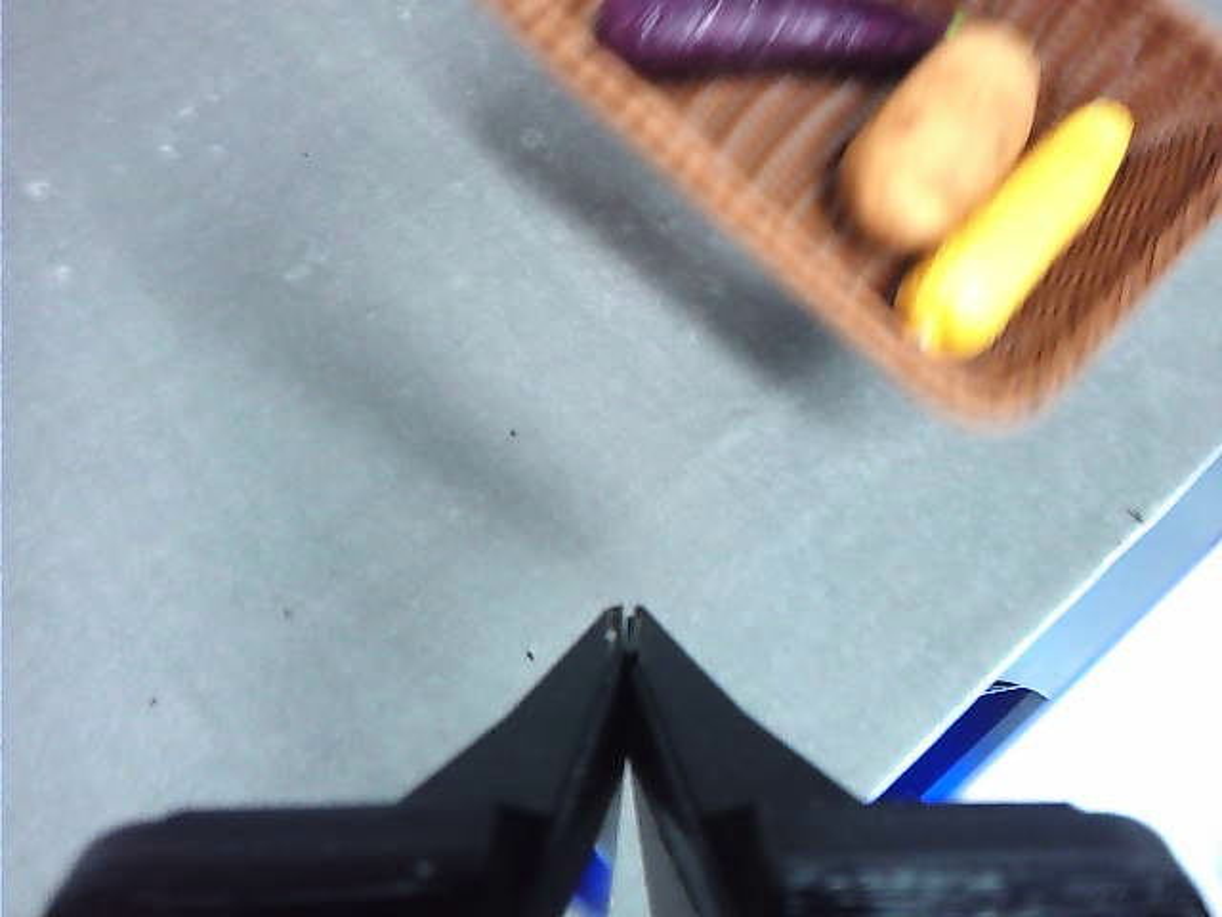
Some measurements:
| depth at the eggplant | 0.40 metres |
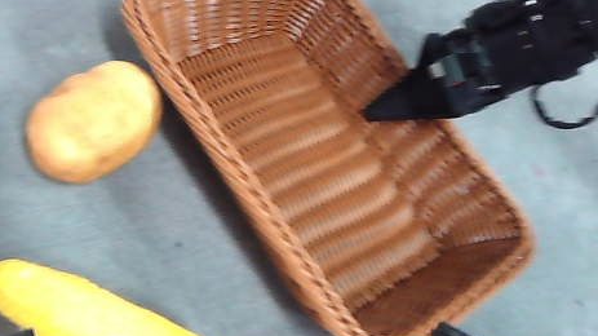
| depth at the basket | 0.47 metres |
